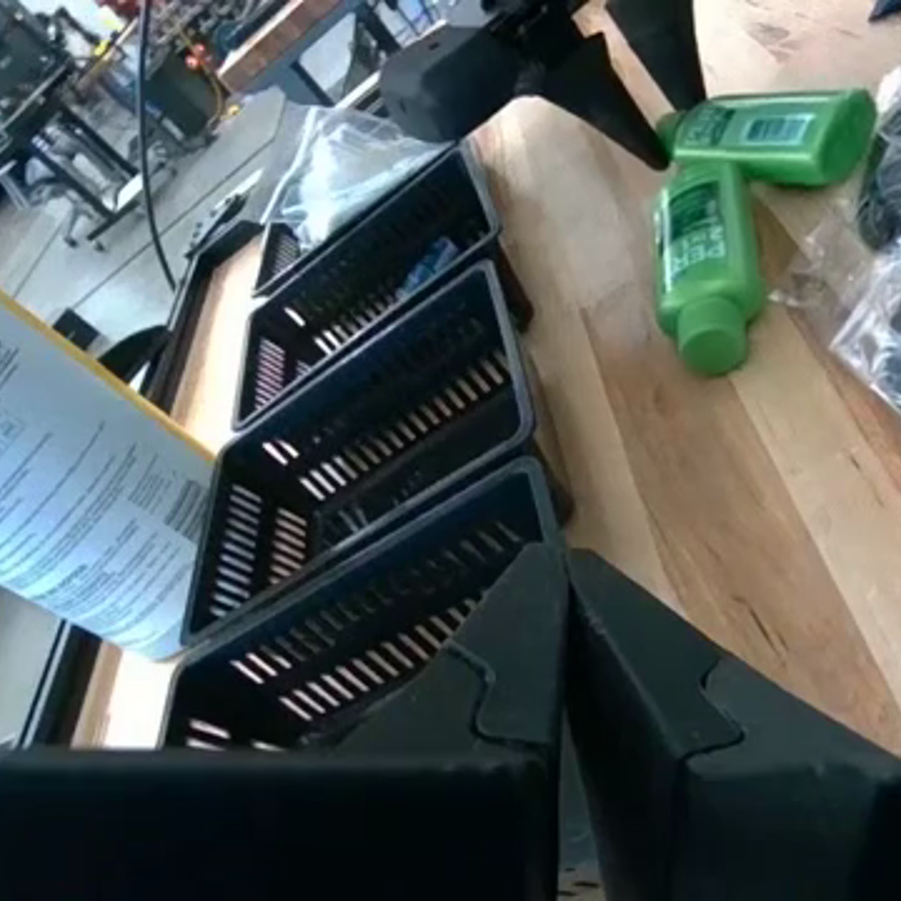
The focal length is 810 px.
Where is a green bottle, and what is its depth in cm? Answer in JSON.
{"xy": [794, 136], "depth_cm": 30.8}
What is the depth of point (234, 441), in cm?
36.9
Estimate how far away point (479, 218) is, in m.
0.435
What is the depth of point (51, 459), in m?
0.331
